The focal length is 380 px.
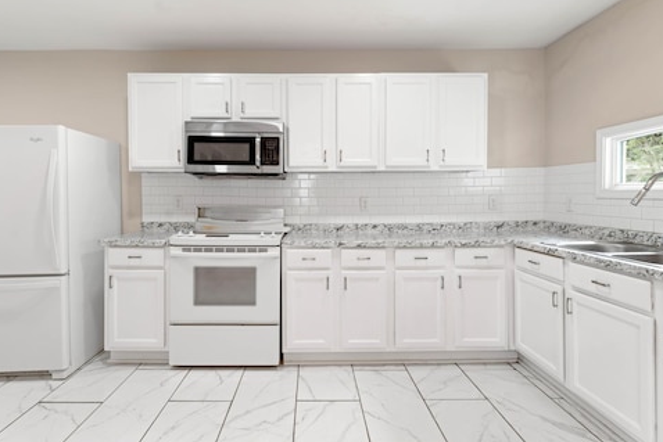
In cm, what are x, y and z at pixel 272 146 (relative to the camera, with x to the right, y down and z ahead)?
(-47, -59, 293)

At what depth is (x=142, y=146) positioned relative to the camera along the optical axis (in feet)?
9.85

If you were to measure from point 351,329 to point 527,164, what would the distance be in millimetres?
2208

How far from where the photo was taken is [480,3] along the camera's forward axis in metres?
2.59

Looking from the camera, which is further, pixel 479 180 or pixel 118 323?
pixel 479 180

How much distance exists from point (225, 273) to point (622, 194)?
2.81m

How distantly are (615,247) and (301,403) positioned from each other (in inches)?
87.9

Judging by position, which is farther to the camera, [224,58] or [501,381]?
[224,58]

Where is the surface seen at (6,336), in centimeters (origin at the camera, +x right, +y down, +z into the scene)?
(-222, 77, 257)

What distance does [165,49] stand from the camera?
326 centimetres

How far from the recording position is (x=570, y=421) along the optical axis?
2.26 meters

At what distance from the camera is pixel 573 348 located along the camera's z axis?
2.29 metres

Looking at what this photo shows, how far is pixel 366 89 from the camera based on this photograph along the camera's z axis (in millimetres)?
3060

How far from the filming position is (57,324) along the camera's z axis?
2612mm

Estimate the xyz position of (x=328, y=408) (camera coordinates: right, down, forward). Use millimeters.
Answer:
(-29, 1097, 2356)

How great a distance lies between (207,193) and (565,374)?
9.50 feet

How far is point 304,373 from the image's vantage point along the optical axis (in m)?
2.80

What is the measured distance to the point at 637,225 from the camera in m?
2.59

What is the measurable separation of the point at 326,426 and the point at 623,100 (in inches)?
112

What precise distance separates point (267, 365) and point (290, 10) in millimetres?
2536
